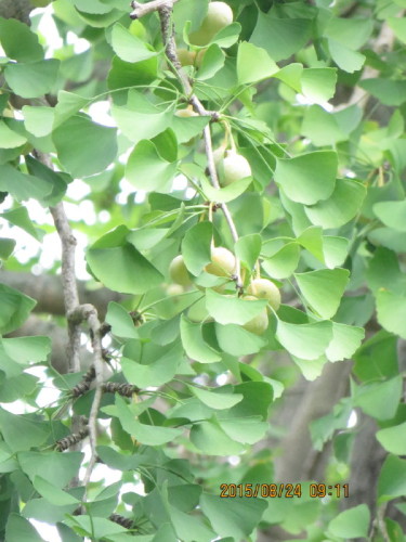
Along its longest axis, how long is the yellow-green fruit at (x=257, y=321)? 27 millimetres
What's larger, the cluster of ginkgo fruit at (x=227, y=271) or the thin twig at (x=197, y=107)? The thin twig
